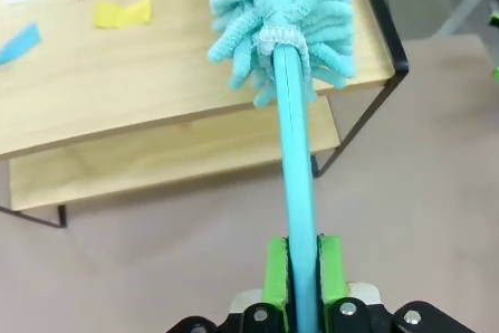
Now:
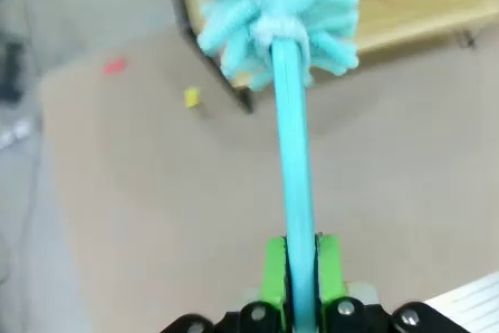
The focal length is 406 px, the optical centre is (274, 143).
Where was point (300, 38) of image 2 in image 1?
moved
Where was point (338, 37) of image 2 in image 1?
moved
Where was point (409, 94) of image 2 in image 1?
[237, 228]
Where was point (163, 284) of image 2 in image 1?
out of view
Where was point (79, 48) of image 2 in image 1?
out of view
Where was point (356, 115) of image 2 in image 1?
[173, 246]
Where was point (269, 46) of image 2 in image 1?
moved
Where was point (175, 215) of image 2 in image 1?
out of view
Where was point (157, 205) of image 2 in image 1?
out of view
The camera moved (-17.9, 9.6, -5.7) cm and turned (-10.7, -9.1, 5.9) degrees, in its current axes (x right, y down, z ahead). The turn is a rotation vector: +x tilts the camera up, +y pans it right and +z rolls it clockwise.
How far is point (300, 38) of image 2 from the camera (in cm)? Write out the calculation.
In image 1: it moved, so can't triangulate
Depth by eye ≈ 13.9 cm
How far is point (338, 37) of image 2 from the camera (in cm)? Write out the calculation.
In image 1: it moved, so can't triangulate
Depth by eye ≈ 15.8 cm
